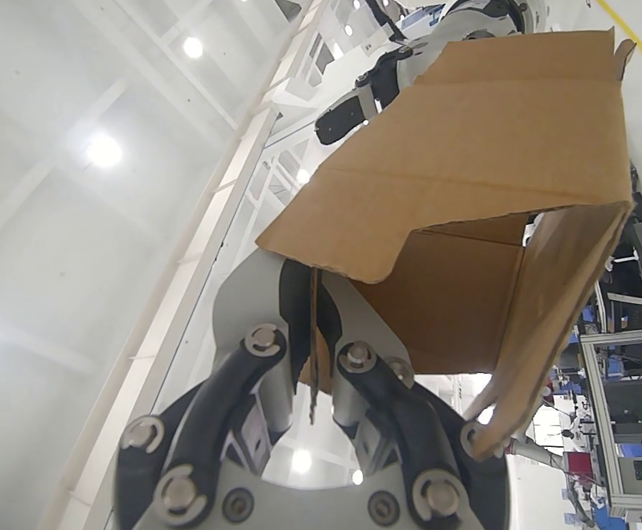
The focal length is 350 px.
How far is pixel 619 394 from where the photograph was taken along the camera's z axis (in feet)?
9.52

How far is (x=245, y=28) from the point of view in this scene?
777.0 cm

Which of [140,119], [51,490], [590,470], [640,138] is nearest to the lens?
[590,470]

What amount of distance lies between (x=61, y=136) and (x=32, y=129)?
1.284 feet

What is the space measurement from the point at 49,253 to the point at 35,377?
1.85 meters

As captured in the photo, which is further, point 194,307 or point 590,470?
point 194,307

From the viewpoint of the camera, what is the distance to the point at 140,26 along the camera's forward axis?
19.664ft

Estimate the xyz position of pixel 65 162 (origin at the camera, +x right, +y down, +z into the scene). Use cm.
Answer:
(-404.2, -163.0, 515.8)

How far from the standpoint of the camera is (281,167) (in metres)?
7.92

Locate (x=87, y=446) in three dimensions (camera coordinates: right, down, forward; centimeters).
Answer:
(-342.3, 265.7, 472.1)

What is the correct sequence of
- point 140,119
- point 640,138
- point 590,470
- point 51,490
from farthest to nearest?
point 140,119
point 51,490
point 640,138
point 590,470

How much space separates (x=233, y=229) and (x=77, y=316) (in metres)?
3.03

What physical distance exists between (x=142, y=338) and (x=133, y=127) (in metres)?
3.75

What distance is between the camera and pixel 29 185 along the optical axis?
4.77 meters

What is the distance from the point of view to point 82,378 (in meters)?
5.21

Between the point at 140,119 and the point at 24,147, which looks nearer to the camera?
the point at 24,147

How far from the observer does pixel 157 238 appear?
6.26 metres

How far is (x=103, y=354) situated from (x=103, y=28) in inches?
219.88

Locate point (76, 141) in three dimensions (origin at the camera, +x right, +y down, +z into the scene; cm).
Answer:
(-395.5, -200.1, 527.8)

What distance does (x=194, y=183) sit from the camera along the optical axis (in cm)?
679.3

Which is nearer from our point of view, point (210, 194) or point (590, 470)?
point (590, 470)

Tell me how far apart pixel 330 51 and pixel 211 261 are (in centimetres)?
646.8

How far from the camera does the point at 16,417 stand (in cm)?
449.5
